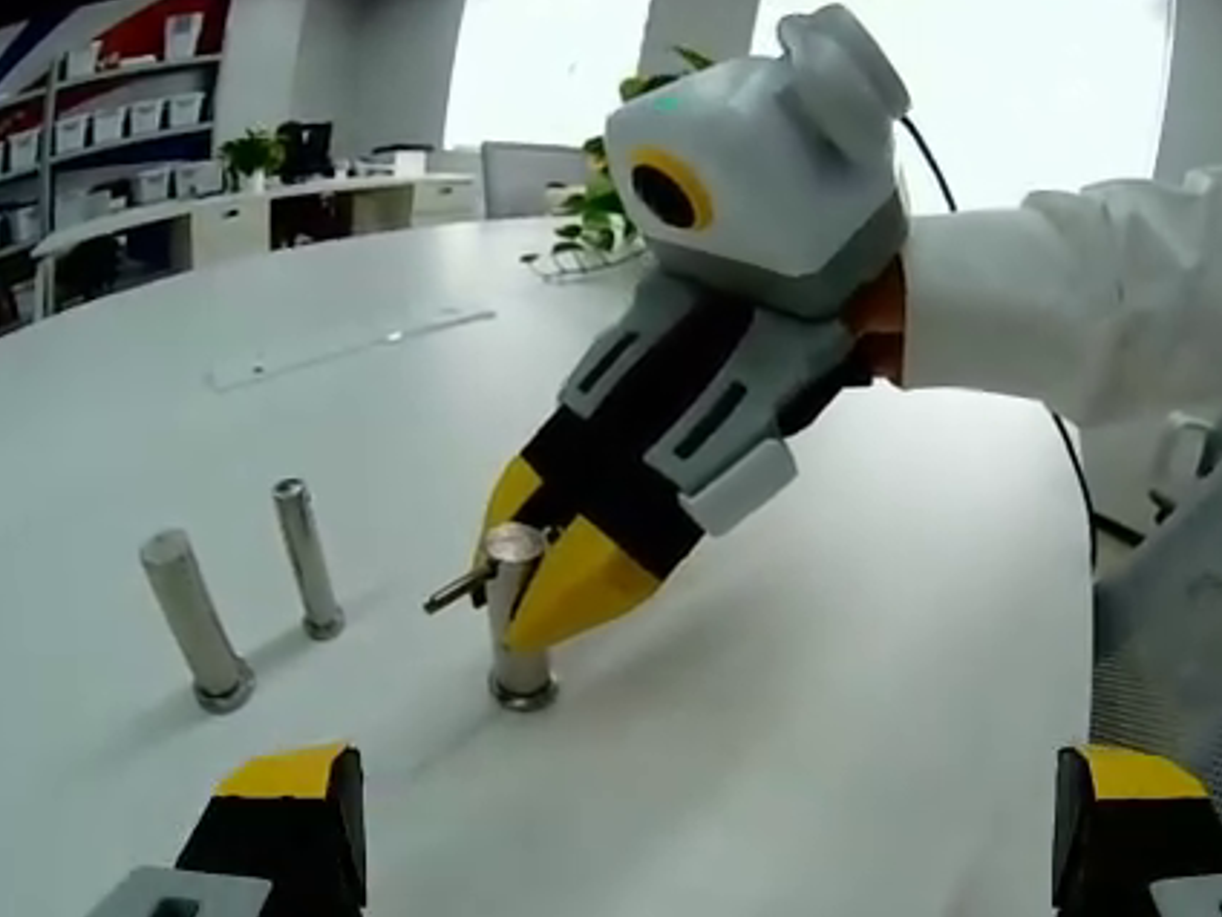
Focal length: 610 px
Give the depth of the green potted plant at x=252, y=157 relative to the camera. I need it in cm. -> Roughly 209cm
